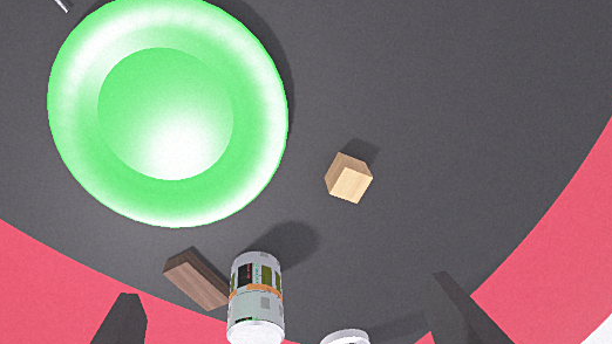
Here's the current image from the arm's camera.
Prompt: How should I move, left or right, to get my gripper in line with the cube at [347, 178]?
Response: right

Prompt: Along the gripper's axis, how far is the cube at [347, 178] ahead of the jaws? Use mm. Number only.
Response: 231

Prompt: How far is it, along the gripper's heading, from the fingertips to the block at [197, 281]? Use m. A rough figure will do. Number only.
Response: 0.25

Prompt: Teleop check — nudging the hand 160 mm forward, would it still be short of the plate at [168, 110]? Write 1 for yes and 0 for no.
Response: 1

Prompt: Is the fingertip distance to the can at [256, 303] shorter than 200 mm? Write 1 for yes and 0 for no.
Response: 0

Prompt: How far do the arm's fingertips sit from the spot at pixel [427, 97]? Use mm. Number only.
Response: 323

